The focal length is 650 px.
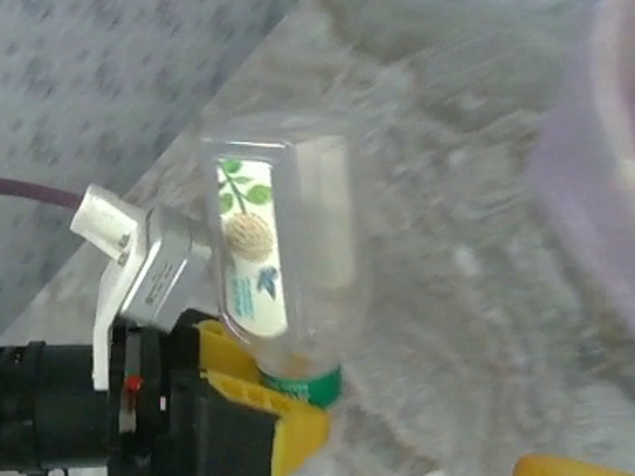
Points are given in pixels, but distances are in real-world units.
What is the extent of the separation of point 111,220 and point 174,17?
62.3 cm

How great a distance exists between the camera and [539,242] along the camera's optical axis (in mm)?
524

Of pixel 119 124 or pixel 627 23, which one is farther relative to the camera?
pixel 119 124

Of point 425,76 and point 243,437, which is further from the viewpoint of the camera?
point 425,76

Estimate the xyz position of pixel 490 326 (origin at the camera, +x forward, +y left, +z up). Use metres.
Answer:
(0.501, -0.128, -0.067)

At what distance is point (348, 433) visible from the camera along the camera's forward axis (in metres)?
0.497

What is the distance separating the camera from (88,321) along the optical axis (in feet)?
2.278

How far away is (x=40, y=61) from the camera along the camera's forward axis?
2.354ft

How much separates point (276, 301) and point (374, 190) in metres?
0.375

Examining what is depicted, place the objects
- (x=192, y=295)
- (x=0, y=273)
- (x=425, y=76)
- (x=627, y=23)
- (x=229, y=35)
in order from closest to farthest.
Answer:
(x=627, y=23), (x=192, y=295), (x=425, y=76), (x=0, y=273), (x=229, y=35)

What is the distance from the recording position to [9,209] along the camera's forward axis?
75.3 cm

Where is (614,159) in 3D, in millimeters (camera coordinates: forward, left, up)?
(208, -90, 24)

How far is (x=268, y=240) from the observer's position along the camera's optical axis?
0.257m

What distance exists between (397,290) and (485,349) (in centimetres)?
9.1

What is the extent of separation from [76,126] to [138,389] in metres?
0.601

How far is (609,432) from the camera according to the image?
16.86 inches

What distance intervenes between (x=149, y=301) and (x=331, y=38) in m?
0.607

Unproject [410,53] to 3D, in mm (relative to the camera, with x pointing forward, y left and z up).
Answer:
(716, -99, 199)

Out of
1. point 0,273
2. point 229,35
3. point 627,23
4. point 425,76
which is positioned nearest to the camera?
point 627,23

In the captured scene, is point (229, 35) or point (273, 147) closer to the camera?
point (273, 147)

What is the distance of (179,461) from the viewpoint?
267mm

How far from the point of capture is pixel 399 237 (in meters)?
0.584

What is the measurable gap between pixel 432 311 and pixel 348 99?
11.30 inches
